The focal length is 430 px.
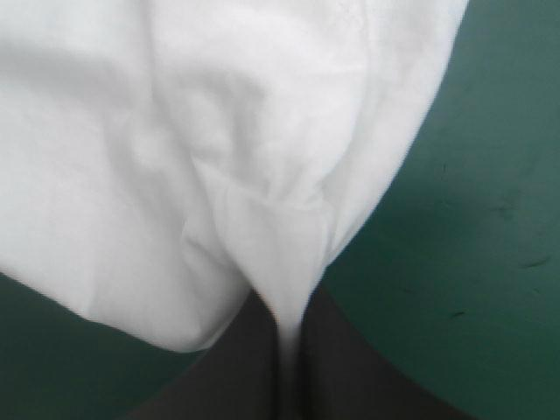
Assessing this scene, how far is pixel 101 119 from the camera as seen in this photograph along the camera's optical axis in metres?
0.15

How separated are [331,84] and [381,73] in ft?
0.05

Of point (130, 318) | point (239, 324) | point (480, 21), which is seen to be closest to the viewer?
point (239, 324)

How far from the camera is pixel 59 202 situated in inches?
6.31

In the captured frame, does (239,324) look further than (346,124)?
No

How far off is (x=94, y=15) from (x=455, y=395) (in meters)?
0.19

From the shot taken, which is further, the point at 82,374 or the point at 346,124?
the point at 82,374

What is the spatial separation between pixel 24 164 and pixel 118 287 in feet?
0.18

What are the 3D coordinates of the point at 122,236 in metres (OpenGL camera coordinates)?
(-0.058, -0.017, -0.161)

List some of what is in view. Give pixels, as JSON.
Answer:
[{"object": "T-shirt", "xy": [263, 175]}]

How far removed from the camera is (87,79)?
0.15m

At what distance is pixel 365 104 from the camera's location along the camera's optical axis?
0.14m

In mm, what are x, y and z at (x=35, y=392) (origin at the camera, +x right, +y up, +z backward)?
(-107, -89, -192)

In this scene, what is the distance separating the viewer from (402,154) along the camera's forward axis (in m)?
0.14

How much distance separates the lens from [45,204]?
160 millimetres

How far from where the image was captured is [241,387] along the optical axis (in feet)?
0.22

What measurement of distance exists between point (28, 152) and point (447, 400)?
18.1cm

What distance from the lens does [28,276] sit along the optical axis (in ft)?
0.54
